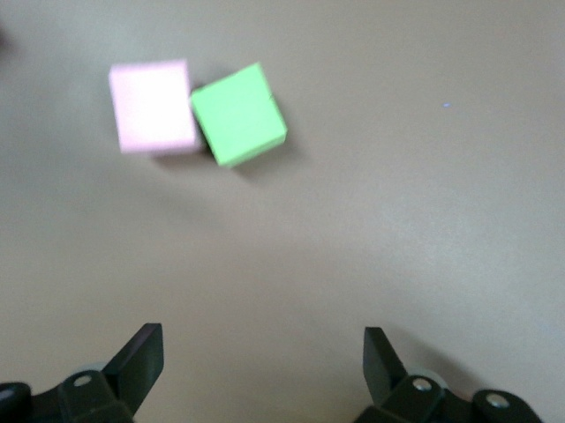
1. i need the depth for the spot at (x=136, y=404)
Roughly 0.123 m from the viewpoint.
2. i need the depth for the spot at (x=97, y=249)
Roughly 0.341 m from the viewpoint.
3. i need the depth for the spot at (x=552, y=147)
Roughly 0.355 m from the viewpoint.
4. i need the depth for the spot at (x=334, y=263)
Roughly 0.357 m from the viewpoint.
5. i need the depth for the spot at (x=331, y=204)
Roughly 0.349 m from the viewpoint.
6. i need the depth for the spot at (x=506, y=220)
Roughly 0.362 m from the viewpoint.
